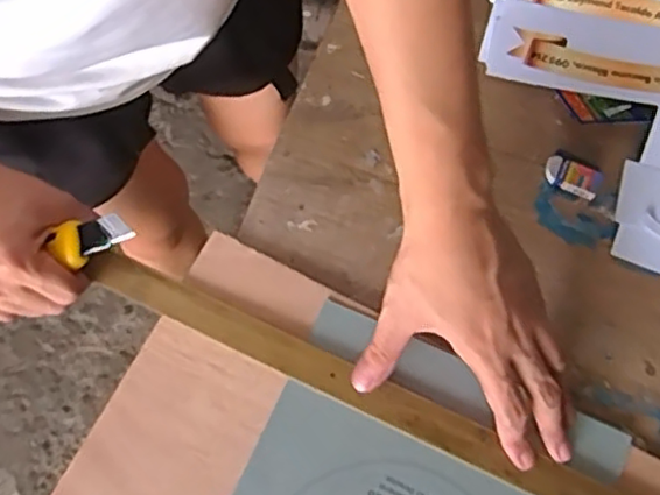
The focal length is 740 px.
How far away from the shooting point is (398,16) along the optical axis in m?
0.36

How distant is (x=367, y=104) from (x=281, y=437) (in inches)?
9.57

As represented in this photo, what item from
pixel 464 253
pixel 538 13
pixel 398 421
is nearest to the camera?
pixel 464 253

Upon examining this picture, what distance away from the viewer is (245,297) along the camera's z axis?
1.693ft

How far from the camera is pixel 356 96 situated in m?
0.55

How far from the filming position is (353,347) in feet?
1.62

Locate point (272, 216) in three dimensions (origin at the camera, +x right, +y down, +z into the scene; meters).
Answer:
(-0.040, -0.024, 0.534)

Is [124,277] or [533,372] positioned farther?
[124,277]

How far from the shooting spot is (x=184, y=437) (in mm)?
496

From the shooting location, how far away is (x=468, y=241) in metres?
0.42

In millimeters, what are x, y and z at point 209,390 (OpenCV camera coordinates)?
(-77, 92, 504)

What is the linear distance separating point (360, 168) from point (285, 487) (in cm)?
21.9

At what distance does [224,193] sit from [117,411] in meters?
0.87

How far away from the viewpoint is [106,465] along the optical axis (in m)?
0.50

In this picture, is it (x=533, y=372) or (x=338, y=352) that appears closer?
(x=533, y=372)

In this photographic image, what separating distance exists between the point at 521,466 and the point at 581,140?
23.1 centimetres

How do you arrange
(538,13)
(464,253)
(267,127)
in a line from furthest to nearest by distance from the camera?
(267,127) → (538,13) → (464,253)

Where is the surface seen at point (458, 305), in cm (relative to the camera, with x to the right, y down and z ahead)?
(7.5, 3.3, 42.7)

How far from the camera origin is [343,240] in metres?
0.53

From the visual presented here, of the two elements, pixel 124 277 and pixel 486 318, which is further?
pixel 124 277

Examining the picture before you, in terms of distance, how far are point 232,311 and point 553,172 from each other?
0.801ft

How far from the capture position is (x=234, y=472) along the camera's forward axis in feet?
1.60

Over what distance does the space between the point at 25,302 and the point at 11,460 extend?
869 millimetres
